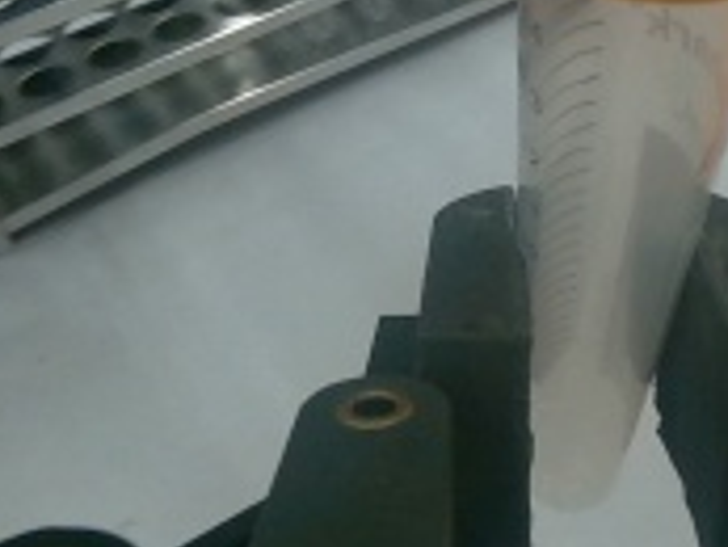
- the metal rack at (162, 6) camera distance (m): 0.333
- depth to point (401, 107) (m): 0.344
- point (174, 241) camera distance (m): 0.317
- depth to point (183, 216) (m): 0.325
- point (10, 48) depth (m): 0.328
